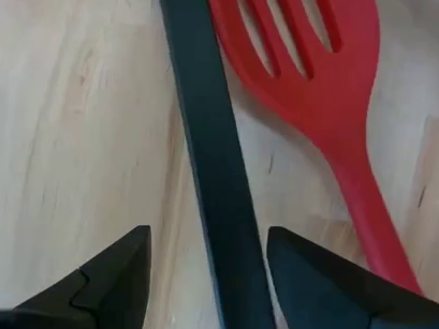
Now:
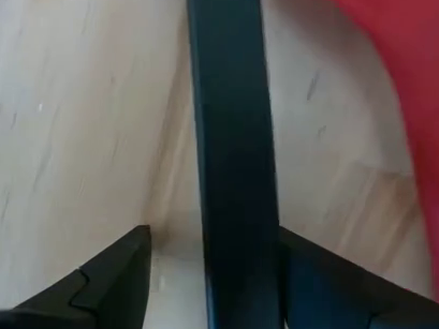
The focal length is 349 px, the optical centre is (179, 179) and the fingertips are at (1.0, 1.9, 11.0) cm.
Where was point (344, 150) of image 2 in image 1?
[302, 207]
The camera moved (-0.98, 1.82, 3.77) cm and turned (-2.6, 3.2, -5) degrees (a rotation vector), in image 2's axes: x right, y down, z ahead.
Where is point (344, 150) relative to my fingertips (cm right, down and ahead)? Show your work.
Same point in image 1: (302, 207)
Lens distortion: small
Corrected for the turn = (302, 207) rotated by (2.6, -3.2, 5) degrees = (278, 200)
Shift in x = 278 - 344 = -66 px
Pixels from centre = 278 - 179 = 99 px
Depth = (focal length · move right - pixels from centre · move ahead) / shift = (349 · (-0.98) - 99 · 3.77) / (-66) = (-342.02 - 373.23) / (-66) = -715.25 / (-66) = 10.8 cm
Right of the camera = (x - centre x) · depth / focal length = (344 - 179) · 10.8 / 349 = 5.1 cm
Down from the camera = (y - centre y) · depth / focal length = (150 - 179) · 10.8 / 349 = -0.9 cm
From the fingertips = (right, down, depth) - fingertips = (5.1, -0.9, 10.8) - (1.0, 1.9, 11.0) = (4.1, -2.8, -0.2) cm
Would closing now pinch that exact spot? no
